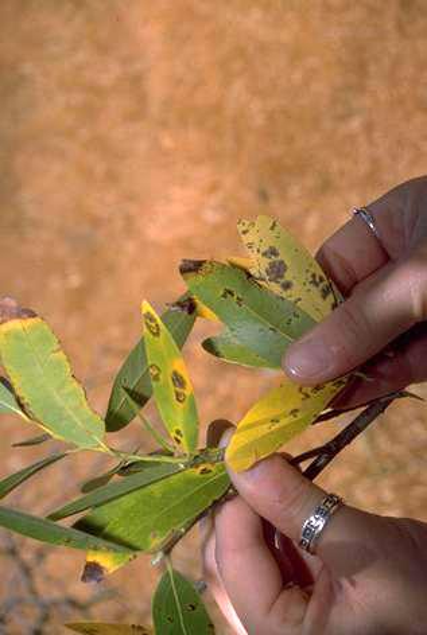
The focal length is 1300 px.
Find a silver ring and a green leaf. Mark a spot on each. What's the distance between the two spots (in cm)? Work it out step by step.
Silver ring: at (318, 522), depth ≈ 42.3 cm
Green leaf: at (170, 382), depth ≈ 39.4 cm
Gap in the image plane ≈ 6.6 cm
Depth gap = 42.3 - 39.4 = 2.9 cm
Distance = √(gap in the image plane² + depth gap²) = √(6.6² + 2.9²) = 7.2 cm
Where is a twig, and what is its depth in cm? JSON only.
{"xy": [342, 437], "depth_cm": 43.3}
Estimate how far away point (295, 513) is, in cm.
42.4
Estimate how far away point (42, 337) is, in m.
0.387
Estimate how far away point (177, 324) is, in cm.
42.5
